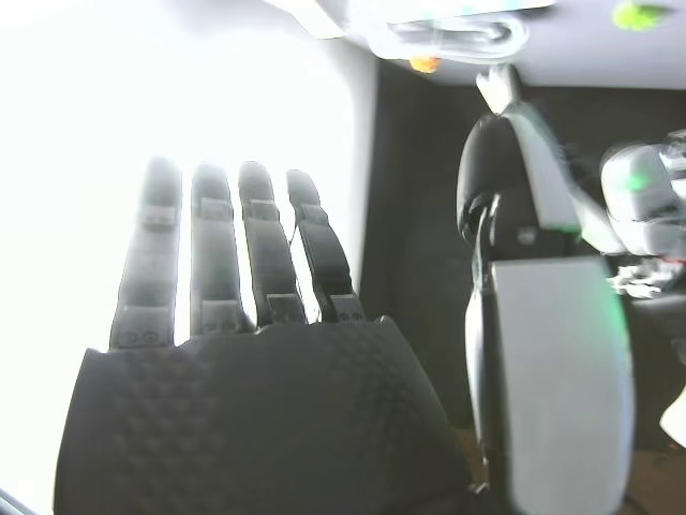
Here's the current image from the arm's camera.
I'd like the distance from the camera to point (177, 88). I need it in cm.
42.9 cm
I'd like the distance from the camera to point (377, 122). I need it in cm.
72.4 cm
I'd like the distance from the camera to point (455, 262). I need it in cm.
92.3 cm
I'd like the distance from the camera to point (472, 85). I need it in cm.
76.5 cm
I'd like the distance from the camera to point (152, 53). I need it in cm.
39.9 cm
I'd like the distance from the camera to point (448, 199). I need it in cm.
88.4 cm
